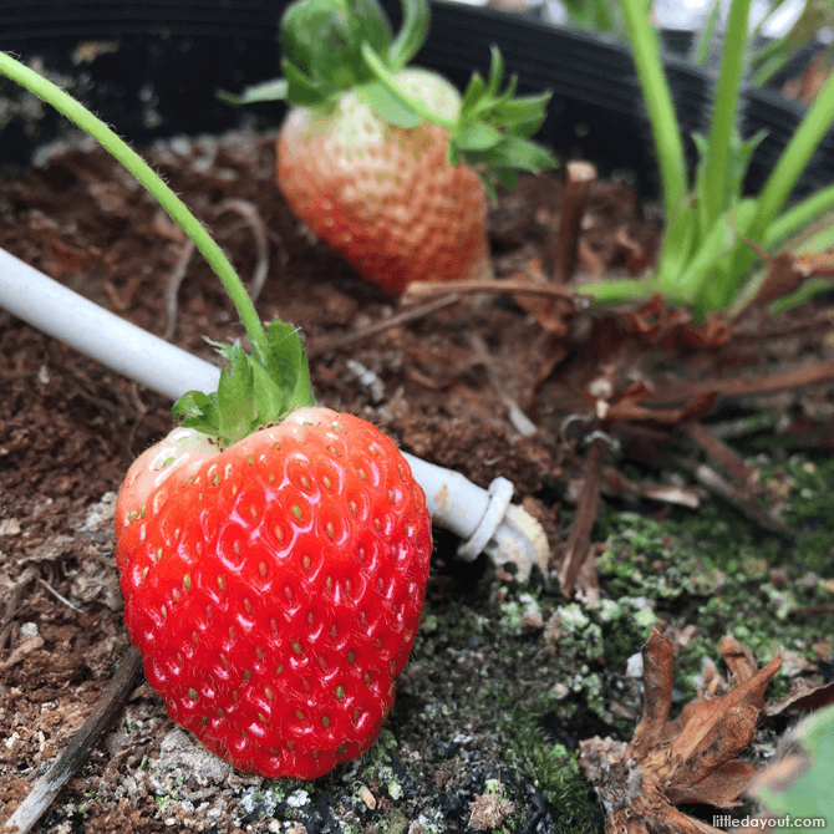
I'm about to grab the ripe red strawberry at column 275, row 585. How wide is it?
0.032 meters.

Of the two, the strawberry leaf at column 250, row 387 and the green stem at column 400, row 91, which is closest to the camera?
The strawberry leaf.

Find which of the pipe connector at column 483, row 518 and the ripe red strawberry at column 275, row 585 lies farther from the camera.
The pipe connector.

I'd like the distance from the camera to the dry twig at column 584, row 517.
0.166 meters.

